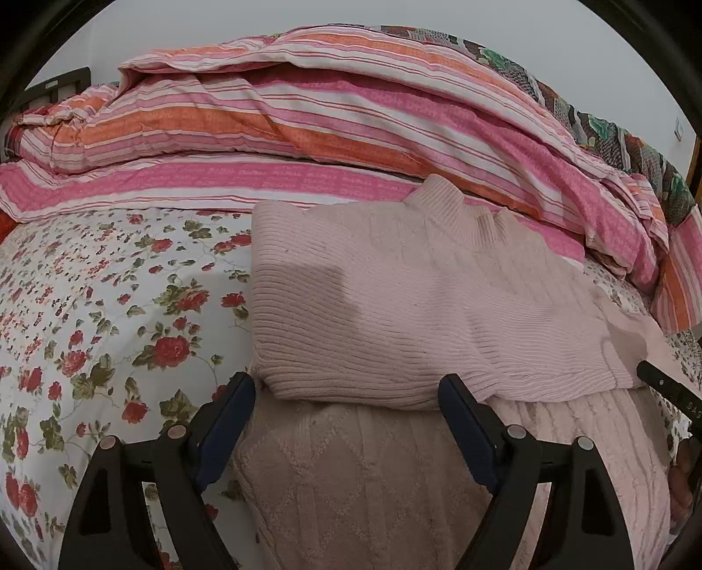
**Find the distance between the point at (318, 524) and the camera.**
7.2 centimetres.

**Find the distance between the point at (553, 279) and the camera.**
22.2 centimetres.

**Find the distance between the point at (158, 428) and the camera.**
8.9 centimetres.

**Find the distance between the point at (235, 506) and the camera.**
7.5 centimetres.

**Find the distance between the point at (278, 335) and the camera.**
11.9 centimetres.

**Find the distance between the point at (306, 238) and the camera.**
15.9 centimetres.

